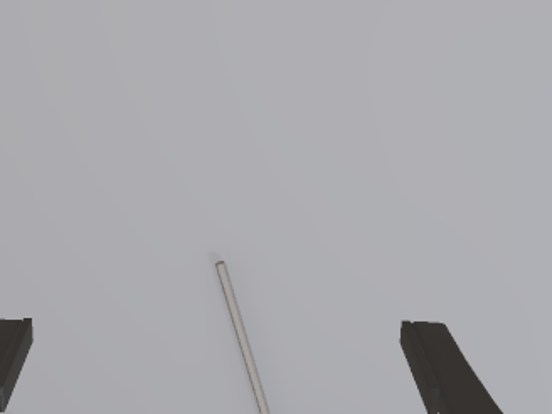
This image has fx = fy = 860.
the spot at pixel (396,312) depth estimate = 25.9 centimeters
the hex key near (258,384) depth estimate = 26.1 centimeters
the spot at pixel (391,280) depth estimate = 25.5 centimeters
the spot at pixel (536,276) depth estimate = 25.8 centimeters
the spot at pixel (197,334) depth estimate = 25.7 centimeters
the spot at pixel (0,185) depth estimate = 23.7 centimeters
